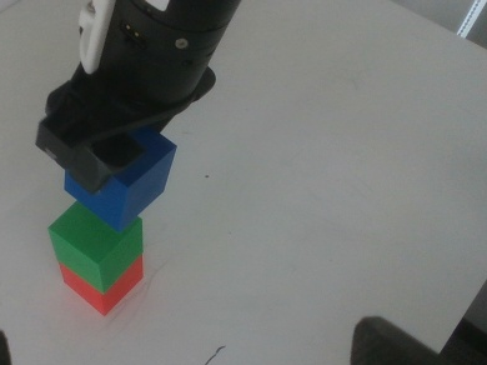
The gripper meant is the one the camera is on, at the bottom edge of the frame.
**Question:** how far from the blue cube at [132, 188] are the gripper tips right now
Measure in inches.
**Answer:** 8.8

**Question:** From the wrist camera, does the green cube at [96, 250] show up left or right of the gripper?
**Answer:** left

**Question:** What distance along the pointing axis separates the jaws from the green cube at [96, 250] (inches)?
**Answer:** 10.9

